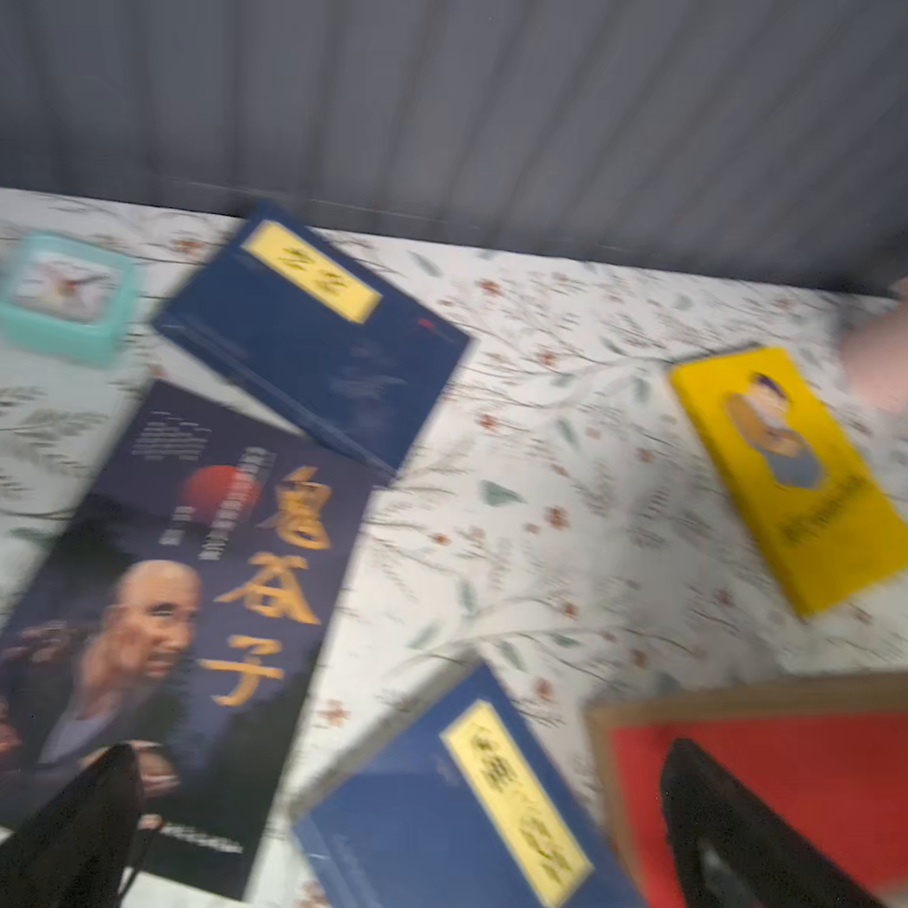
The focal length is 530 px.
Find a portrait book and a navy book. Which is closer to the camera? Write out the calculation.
Portrait book: pixel (160, 636), depth: about 25.7 cm
Navy book: pixel (332, 346), depth: about 35.9 cm
Comparison: 25.7 < 35.9
Closer: portrait book
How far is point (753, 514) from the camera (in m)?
0.42
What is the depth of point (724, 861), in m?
0.08
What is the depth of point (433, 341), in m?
0.38
